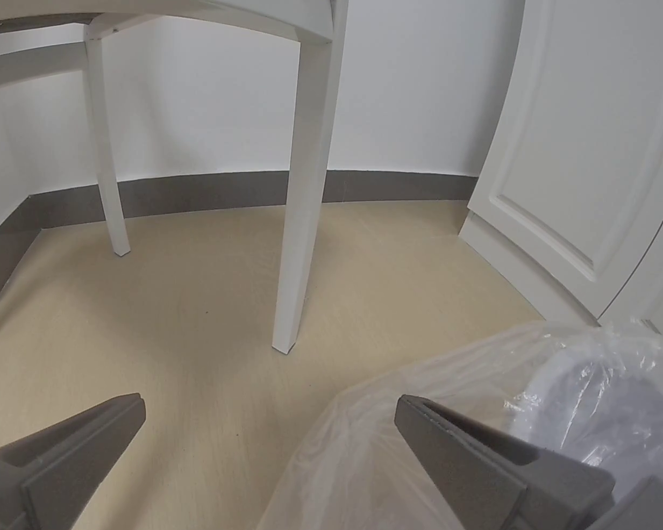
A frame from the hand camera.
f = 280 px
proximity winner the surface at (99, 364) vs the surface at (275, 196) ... the surface at (99, 364)
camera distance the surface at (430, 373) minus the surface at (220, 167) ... -18 centimeters
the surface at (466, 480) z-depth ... 6 centimeters
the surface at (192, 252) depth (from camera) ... 49 centimeters
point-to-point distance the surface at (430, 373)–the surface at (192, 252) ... 46 centimeters
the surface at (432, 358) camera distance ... 42 centimeters
